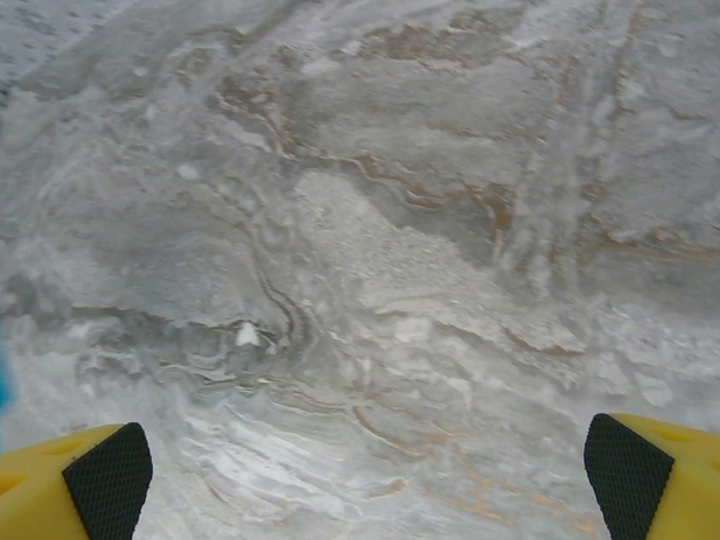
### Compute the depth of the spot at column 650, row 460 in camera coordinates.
2.9 in

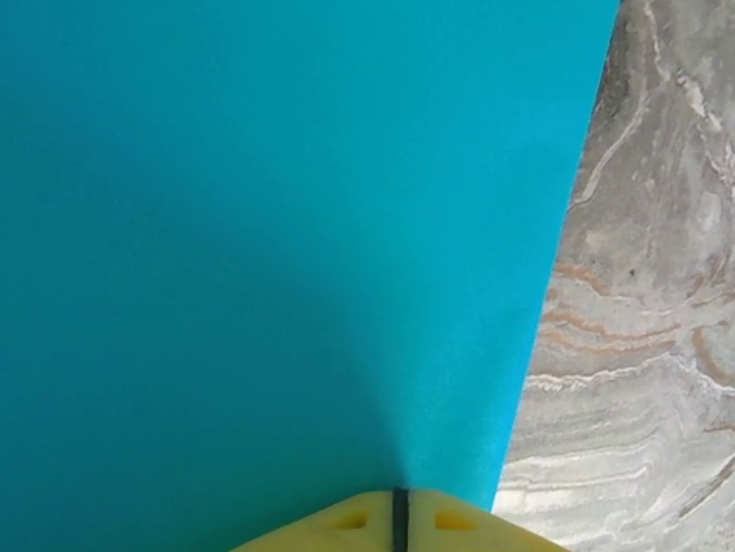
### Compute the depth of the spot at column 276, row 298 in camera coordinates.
2.8 in

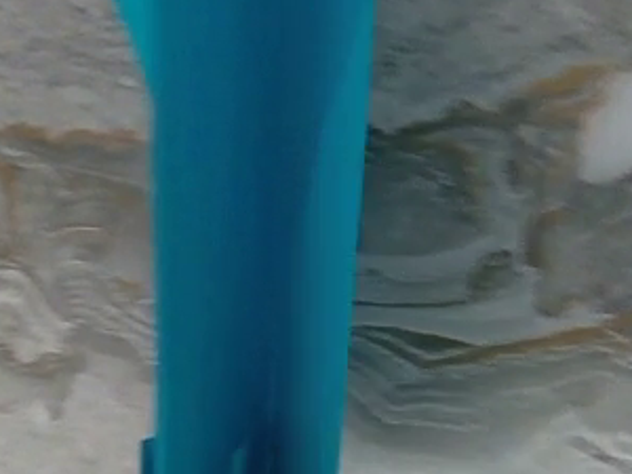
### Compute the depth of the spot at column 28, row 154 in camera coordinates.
7.3 in

